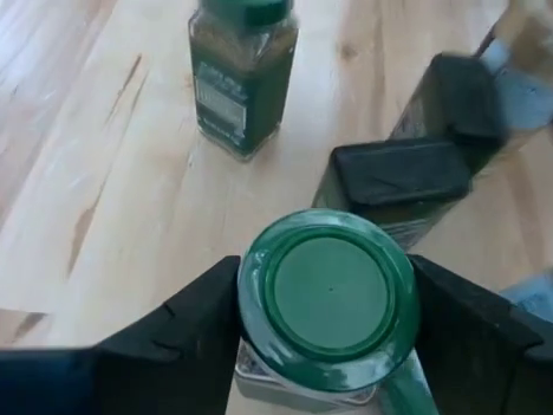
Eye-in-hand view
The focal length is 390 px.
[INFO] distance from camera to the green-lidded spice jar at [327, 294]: 0.087 m
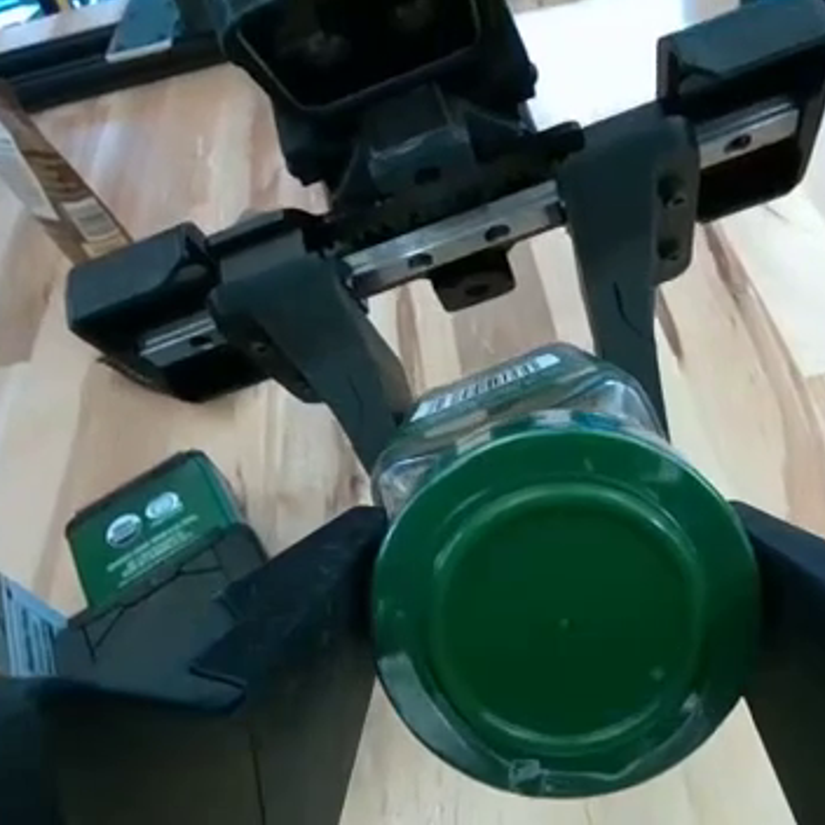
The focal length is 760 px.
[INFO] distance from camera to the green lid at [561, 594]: 0.085 m
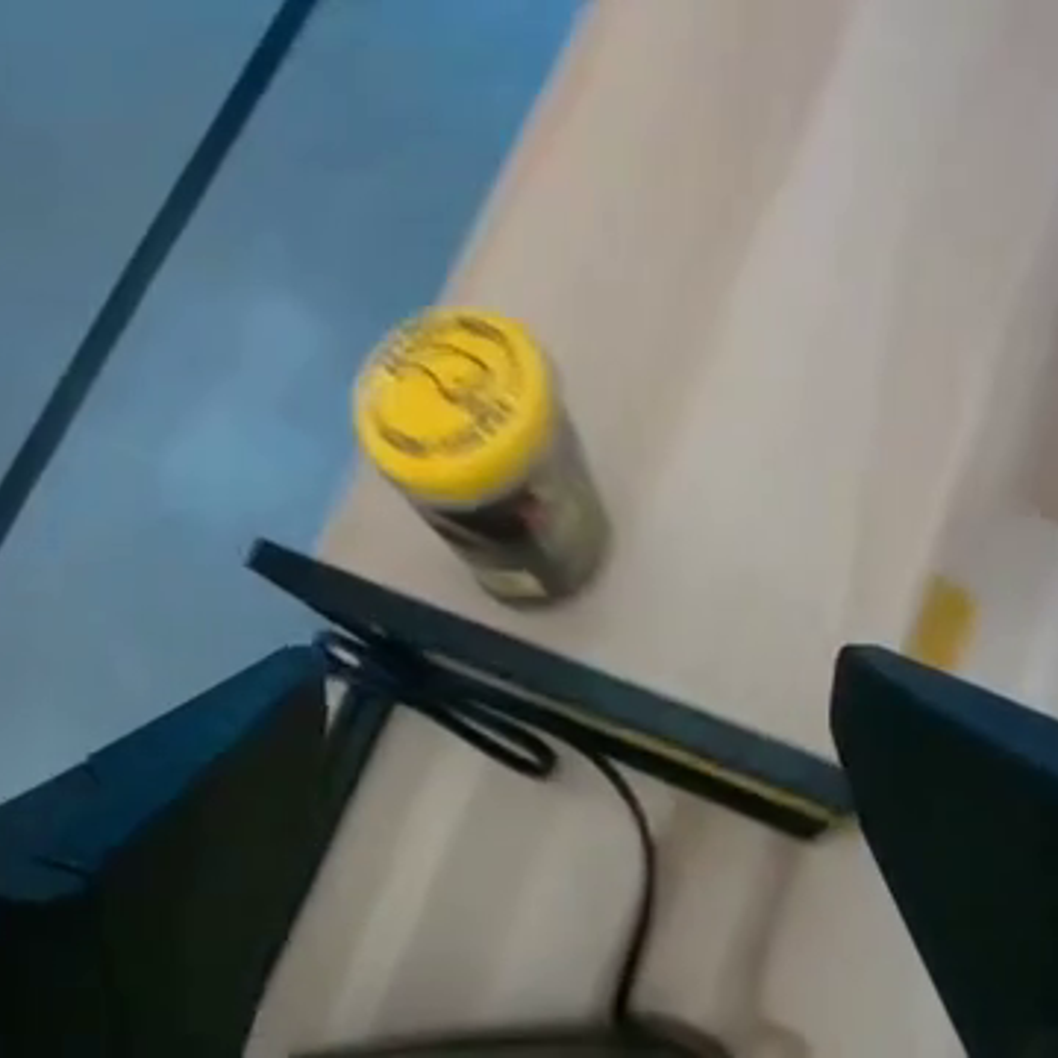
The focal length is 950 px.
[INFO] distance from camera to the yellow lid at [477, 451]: 0.219 m
